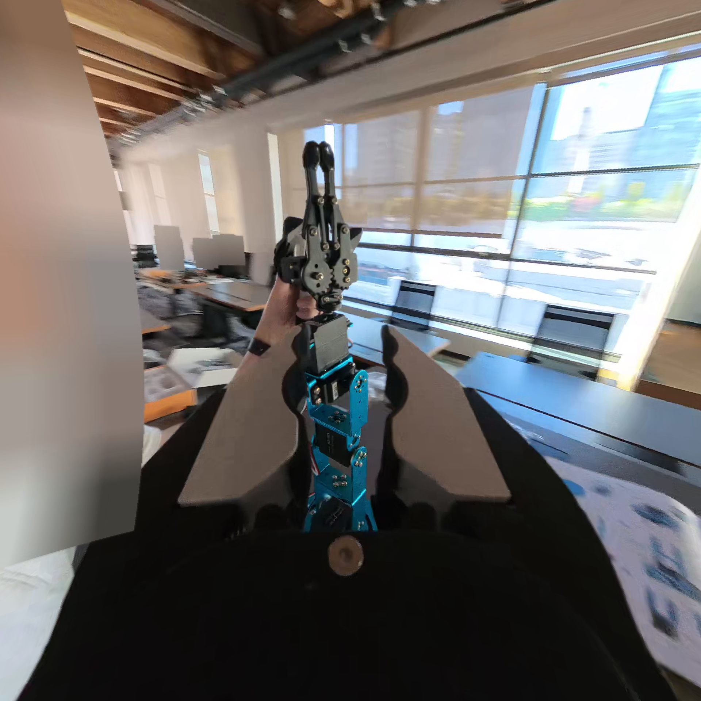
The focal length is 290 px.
Is it the case that the surface at (653, 188) is closer to the camera than the printed sheet at (625, 531)? (yes/no)
no
Find the depth of the surface at (566, 111). [meters]
2.60
Tell me: the surface at (434, 260) or the surface at (624, 82), which is nearer the camera?
surface at (624, 82)
Do you think the surface at (315, 191) or the surface at (349, 137) is closer to the camera?
surface at (315, 191)
Depth of the surface at (691, 310) from the viewer, in meters?
2.31
